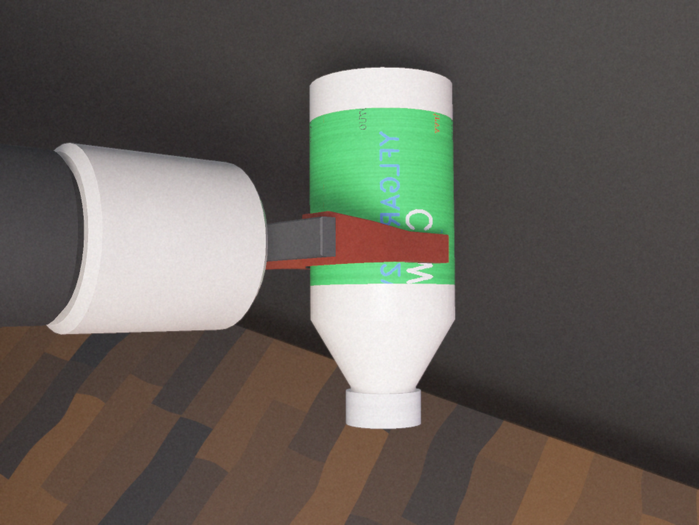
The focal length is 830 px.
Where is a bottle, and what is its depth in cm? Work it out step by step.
Location: (399, 184)
Endpoints: (381, 68), (383, 428)
Apparent size = √((383 - 381)² + (428 - 68)²) = 360 px
True size ≈ 13.6 cm
Distance from the camera = focal length × true size / apparent size = 830 × 13.6 / 360 = 31.4 cm
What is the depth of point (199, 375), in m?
0.57
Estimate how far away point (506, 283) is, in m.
0.47
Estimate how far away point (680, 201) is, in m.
0.36
